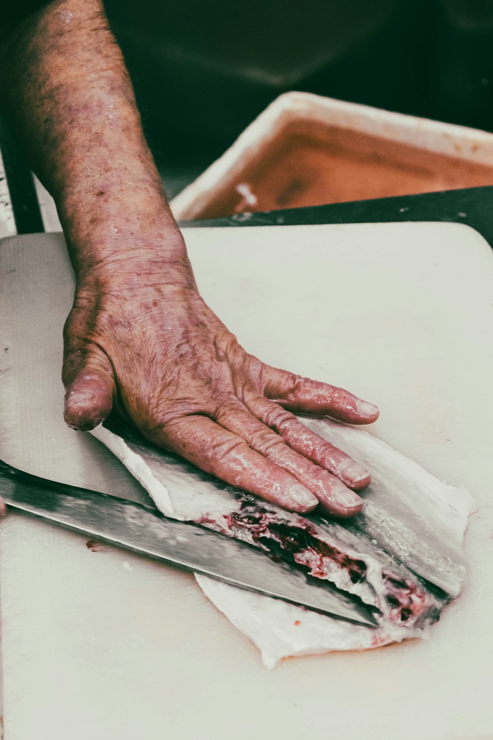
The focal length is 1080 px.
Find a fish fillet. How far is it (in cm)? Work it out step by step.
Position in the image: (328, 550)
Edges: (94, 434), (464, 576)
Span in pixels = sqrt((464 - 94)^2 + (576 - 434)^2) = 396 px
Physical span ≈ 22.0 cm
Distance from the camera = focal length * physical span / span in pixels = 1080 * 22.0 / 396 = 60.0 cm
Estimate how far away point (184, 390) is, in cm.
66.0
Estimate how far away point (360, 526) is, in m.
0.610
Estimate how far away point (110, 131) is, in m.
0.735
